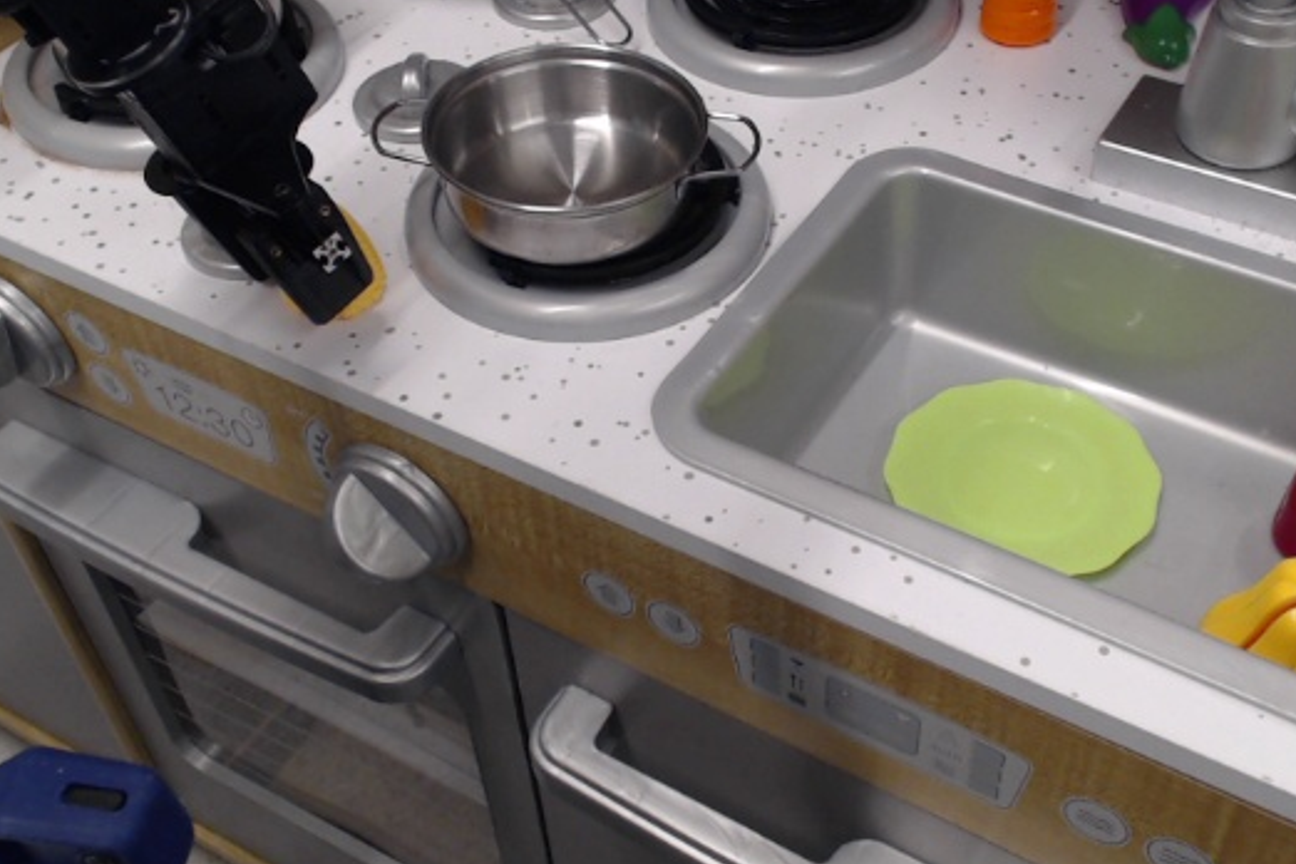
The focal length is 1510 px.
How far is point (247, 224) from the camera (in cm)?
52.8
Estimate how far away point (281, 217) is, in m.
0.466
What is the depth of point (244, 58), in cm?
45.9
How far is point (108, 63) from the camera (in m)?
0.434
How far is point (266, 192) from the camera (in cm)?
45.8
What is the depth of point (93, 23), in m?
0.425
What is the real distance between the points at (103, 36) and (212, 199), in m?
0.092
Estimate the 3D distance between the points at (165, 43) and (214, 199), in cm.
8.6
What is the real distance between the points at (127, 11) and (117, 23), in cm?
0.5
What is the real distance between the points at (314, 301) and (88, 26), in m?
0.107
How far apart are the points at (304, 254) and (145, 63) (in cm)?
7.3
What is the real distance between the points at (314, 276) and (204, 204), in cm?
6.2
